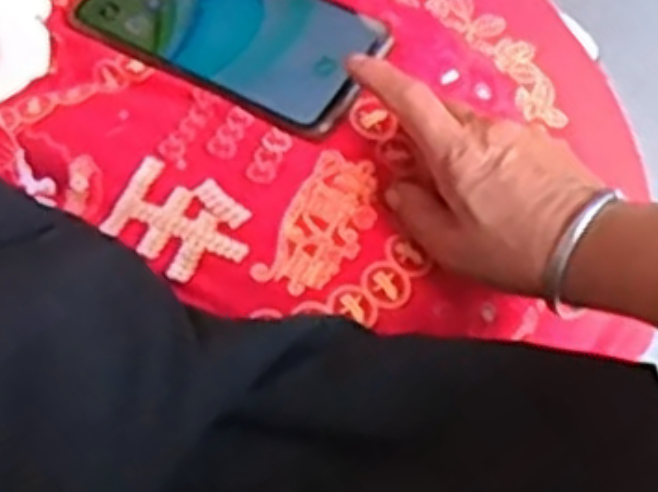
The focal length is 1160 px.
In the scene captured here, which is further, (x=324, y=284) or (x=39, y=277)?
(x=324, y=284)

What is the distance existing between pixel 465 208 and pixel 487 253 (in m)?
0.022

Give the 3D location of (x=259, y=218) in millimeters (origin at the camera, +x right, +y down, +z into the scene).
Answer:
(-32, -13, 542)

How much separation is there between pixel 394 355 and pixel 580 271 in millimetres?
84

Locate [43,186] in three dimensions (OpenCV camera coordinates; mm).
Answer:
(-137, -28, 571)

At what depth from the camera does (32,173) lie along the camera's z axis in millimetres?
579

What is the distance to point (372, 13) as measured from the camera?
0.588 metres

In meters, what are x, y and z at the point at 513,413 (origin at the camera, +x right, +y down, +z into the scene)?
(0.074, 0.067, 0.458)

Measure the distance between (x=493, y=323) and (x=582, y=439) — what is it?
0.108m

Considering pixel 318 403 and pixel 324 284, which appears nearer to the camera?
pixel 318 403

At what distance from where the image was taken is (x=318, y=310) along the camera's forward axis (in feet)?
1.715

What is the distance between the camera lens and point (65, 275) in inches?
18.36

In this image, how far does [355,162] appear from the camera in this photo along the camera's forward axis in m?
0.560

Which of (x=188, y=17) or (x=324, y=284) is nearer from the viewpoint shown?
(x=324, y=284)

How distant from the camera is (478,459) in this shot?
450 millimetres

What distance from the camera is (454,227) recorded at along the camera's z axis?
50.8cm

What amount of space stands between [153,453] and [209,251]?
0.128 m

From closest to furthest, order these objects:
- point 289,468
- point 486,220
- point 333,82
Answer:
point 289,468, point 486,220, point 333,82

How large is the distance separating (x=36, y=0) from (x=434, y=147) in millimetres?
238

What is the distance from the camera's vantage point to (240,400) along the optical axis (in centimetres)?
45.5

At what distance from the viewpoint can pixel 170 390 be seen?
1.458 feet

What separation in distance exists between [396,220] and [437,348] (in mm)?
95

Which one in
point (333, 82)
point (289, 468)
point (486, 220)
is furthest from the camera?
point (333, 82)
